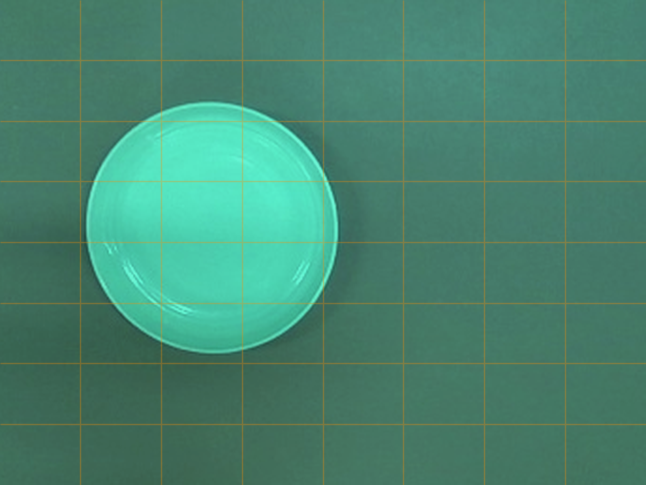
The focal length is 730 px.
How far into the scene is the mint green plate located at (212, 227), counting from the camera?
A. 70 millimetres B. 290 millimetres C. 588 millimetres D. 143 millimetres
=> C
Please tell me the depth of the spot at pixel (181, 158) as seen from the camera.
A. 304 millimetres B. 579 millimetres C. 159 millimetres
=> B
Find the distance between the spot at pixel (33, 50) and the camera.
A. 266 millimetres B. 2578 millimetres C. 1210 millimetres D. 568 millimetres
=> D
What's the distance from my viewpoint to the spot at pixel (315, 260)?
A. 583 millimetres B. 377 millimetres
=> A
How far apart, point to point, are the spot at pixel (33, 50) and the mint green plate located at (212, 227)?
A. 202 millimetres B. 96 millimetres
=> A
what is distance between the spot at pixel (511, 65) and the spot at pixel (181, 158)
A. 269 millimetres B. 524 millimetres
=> A
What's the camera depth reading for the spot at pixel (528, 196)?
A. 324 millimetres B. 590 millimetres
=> B
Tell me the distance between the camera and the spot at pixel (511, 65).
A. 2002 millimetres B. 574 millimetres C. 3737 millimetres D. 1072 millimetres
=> B
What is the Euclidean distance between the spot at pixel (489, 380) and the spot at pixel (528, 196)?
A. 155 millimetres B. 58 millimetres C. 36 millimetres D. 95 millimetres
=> A
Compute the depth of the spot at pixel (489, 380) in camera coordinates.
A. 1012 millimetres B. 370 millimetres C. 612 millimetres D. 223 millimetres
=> C
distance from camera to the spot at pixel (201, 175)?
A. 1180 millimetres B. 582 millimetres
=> B
